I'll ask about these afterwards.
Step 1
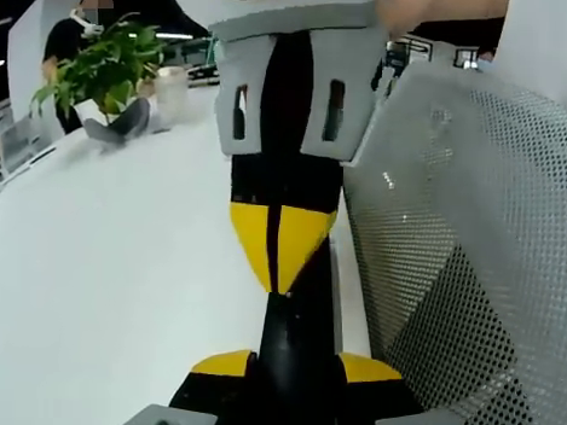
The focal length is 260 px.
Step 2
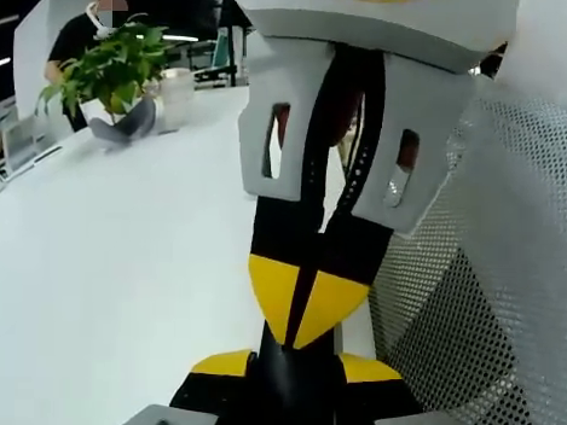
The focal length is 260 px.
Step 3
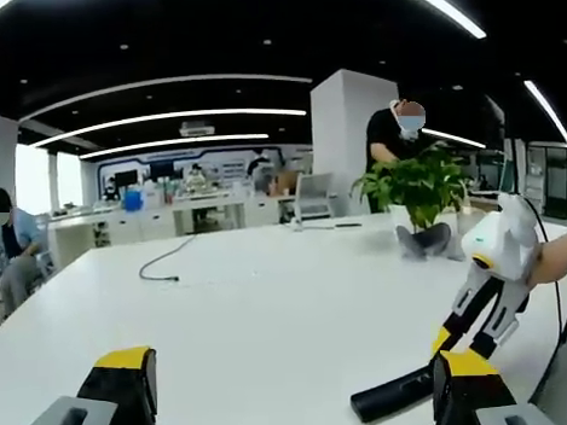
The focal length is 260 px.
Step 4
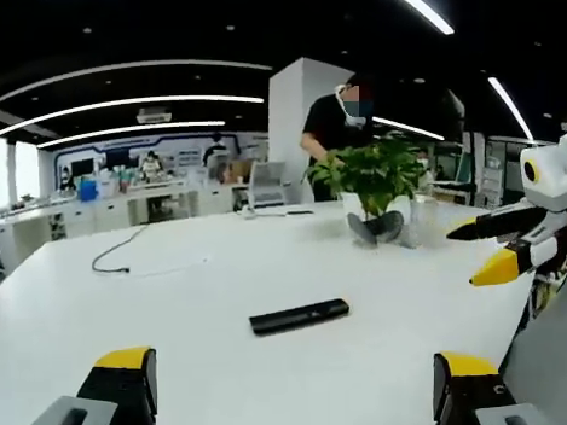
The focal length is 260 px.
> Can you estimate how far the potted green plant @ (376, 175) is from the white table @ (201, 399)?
Looks like 0.689 m.
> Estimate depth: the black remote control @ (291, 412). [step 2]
Estimated at 0.077 m.
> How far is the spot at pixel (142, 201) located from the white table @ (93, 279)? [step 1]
They're about 0.122 m apart.
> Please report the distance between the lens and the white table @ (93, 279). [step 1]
0.168 m or so.
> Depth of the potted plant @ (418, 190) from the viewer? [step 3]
It's about 0.674 m away.
